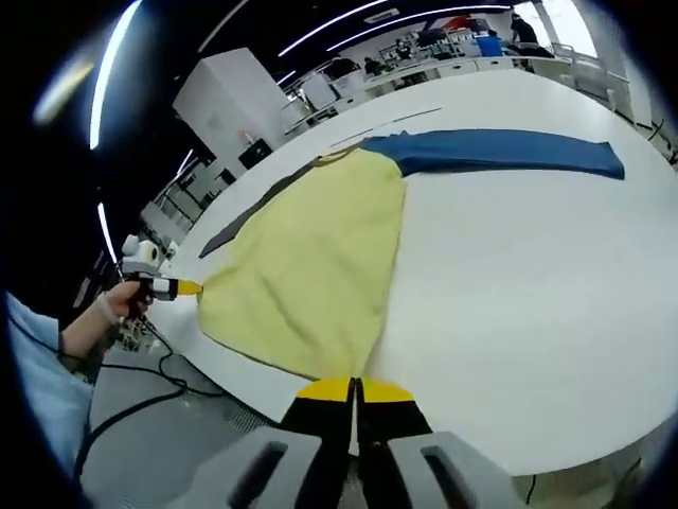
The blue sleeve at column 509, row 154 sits 178 mm from the camera.
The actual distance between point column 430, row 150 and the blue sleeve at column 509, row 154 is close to 104 mm.
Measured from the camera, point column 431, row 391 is 104 mm away.
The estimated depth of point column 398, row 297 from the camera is 154 mm.
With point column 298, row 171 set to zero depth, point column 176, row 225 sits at 3790 mm.
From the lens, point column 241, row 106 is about 1842 mm away.
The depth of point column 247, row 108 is 1888 mm.
